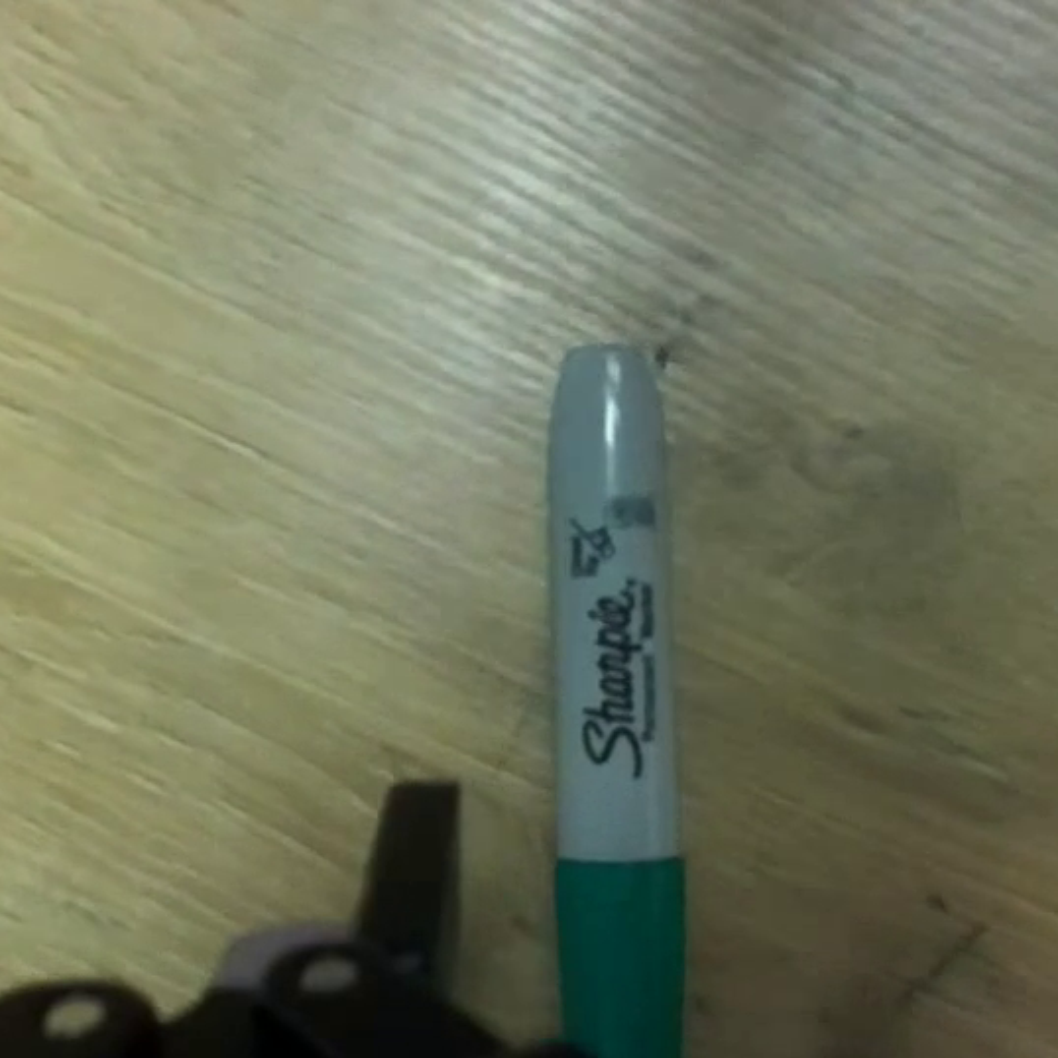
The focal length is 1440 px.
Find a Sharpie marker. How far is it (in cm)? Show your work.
Position in the image: (618, 872)
Opposite edges: (557, 725), (673, 722)
Size in the image = √((673 − 557)² + (725 − 722)²) = 116 px
True size ≈ 2.0 cm
Distance = focal length × true size ÷ size in the image = 1440 × 2.0 ÷ 116 = 24.8 cm
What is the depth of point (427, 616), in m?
0.25
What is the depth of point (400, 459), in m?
0.25
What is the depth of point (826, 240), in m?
0.25
